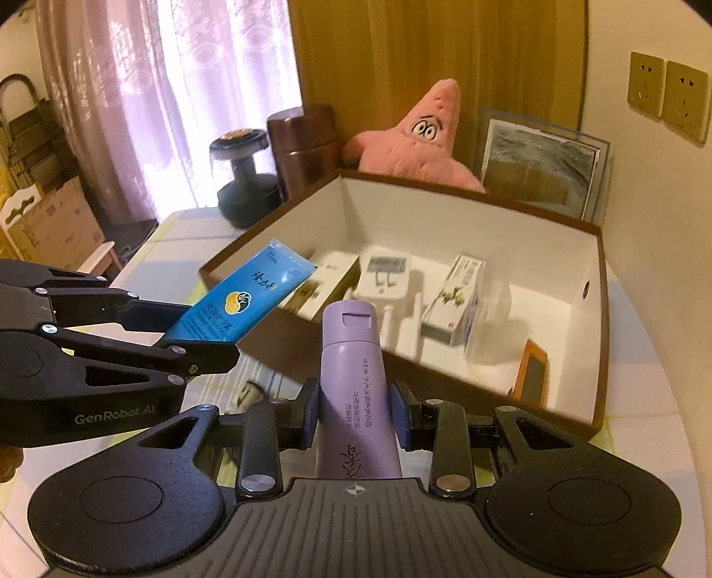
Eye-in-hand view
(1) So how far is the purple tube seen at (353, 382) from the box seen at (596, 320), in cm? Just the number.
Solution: 21.7
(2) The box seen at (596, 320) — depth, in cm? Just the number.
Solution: 22.0
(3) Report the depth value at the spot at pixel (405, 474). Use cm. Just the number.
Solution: 24.5
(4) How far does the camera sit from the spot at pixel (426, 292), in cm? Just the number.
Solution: 40.0
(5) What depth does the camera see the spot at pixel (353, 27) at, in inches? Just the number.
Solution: 15.2
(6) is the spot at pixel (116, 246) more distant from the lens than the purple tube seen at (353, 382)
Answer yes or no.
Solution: Yes.
